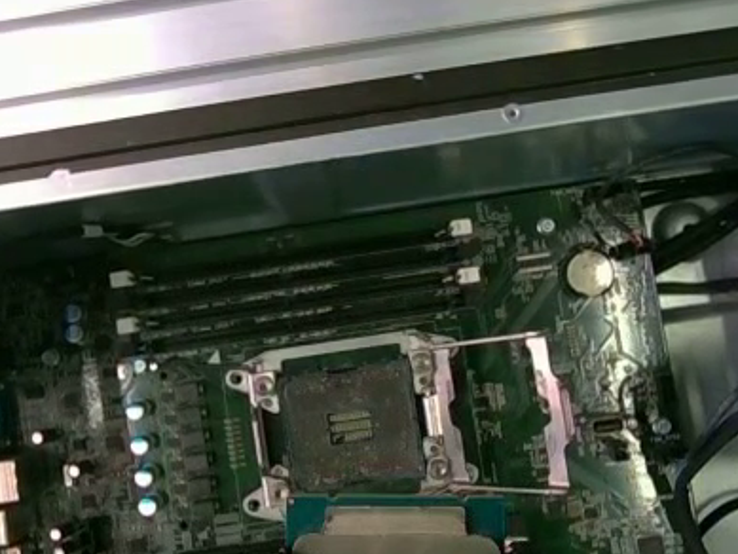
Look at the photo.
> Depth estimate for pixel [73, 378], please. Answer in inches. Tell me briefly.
The estimated depth of pixel [73, 378] from the camera is 13.0 in.
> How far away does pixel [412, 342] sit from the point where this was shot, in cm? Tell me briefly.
The camera sees pixel [412, 342] at a depth of 33.1 cm.
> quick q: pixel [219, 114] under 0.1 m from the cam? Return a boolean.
false
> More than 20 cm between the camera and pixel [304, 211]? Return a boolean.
true
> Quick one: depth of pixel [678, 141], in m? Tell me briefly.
The distance from the camera to pixel [678, 141] is 0.283 m.
